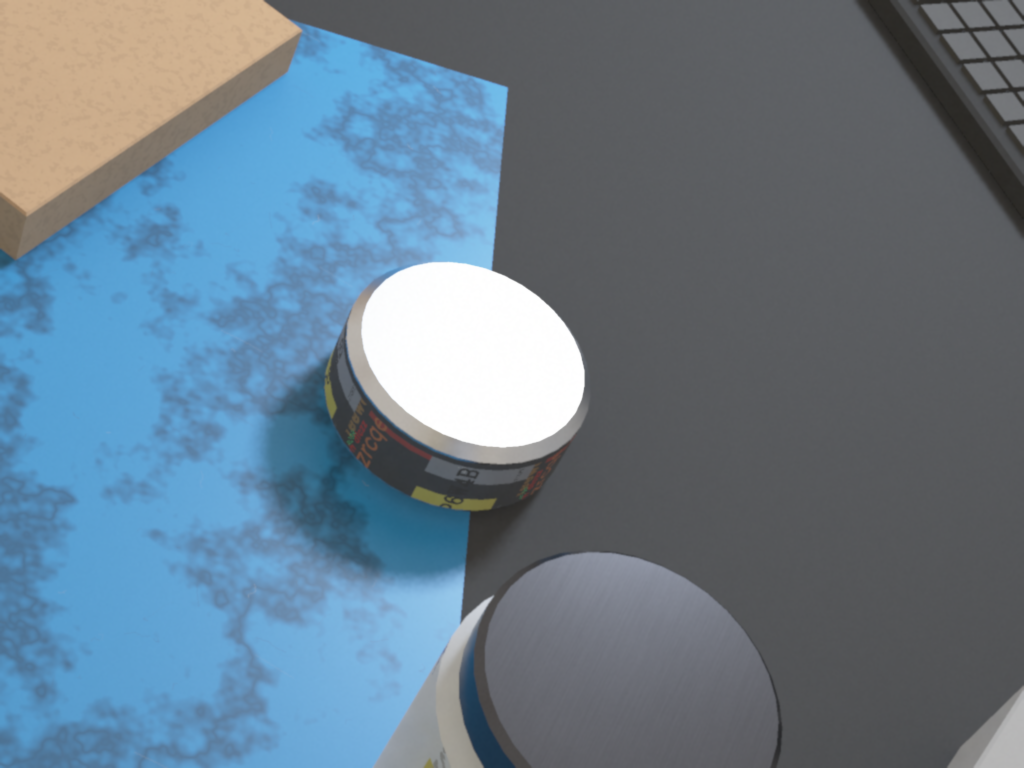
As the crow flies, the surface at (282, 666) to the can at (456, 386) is 10.9 centimeters.
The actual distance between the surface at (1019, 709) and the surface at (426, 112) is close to 32.0 centimeters.
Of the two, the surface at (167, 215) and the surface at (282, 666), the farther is the surface at (167, 215).
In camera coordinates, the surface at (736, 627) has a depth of 50.4 centimeters.
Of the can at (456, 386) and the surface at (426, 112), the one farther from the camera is the surface at (426, 112).
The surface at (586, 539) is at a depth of 68.6 centimeters.
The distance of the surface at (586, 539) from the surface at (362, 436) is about 8.5 centimeters.
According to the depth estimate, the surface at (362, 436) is 66.0 centimeters from the camera.
